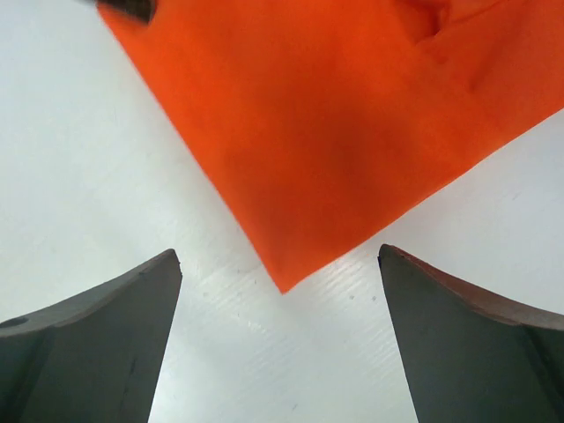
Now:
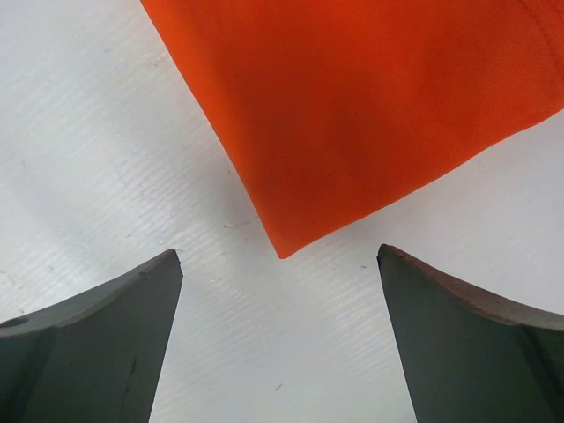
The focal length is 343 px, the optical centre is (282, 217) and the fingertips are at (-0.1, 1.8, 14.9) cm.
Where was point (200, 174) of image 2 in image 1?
[217, 234]
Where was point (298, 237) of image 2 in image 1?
[298, 270]
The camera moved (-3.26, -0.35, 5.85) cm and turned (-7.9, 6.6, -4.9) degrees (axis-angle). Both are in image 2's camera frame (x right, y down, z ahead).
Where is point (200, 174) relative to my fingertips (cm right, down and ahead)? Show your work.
In image 1: (217, 234)
Lens distortion: small
With the camera's turn undone = (217, 234) rotated by (7.9, -6.6, 4.9) degrees = (175, 179)
Disparity in x = 175 - 200 = -25 px
Pixels from centre = 175 - 282 = -107 px
Depth = (focal length × move right - pixels from centre × move ahead) / disparity = (343 × (-3.26) - (-107) × 5.85) / (-25) = (-1118.18 - (-625.95)) / (-25) = -492.23 / (-25) = 19.7 cm
Right of the camera = (x - centre x) × depth / focal length = (200 - 282) × 19.7 / 343 = -4.7 cm
Down from the camera = (y - centre y) × depth / focal length = (174 - 217) × 19.7 / 343 = -2.5 cm
From the fingertips = (right, down, depth) - fingertips = (-4.7, -2.5, 19.7) - (-0.1, 1.8, 14.9) = (-4.6, -4.3, 4.8) cm
Is that point where the fingertips would close? no
